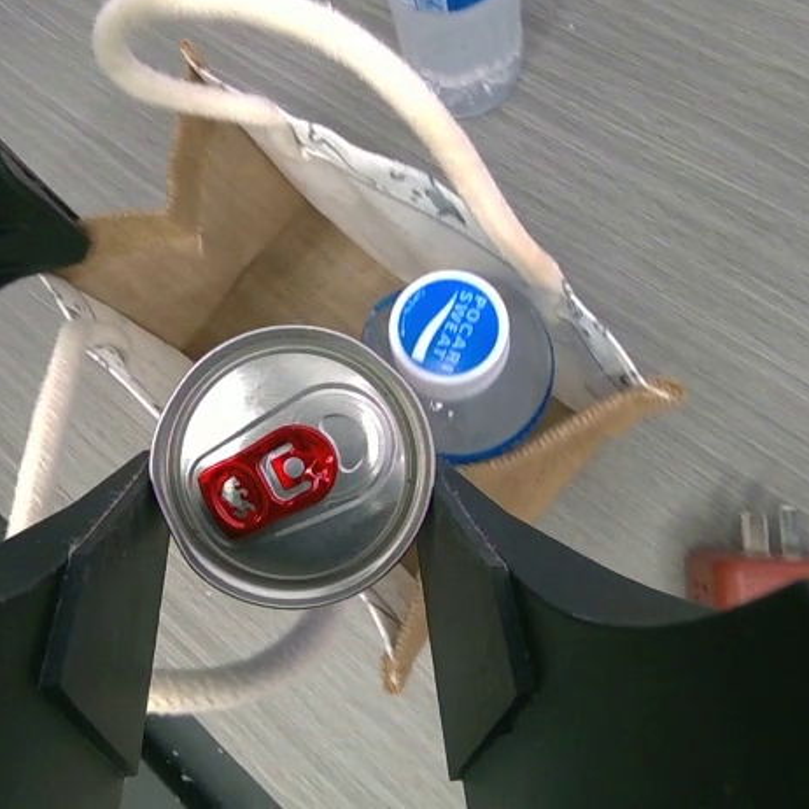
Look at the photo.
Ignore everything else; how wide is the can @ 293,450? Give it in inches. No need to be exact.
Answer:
Approx. 2 inches
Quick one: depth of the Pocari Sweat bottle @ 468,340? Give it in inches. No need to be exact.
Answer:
Approx. 7 inches
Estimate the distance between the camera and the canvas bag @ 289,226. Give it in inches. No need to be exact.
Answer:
Approx. 16 inches
